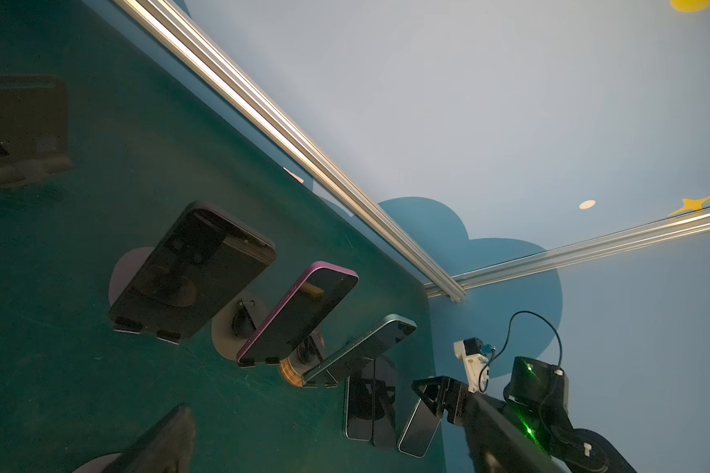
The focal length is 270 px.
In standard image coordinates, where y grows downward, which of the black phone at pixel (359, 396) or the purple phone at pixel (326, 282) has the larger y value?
The black phone.
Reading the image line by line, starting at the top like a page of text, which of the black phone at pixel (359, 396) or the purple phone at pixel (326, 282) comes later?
The black phone.
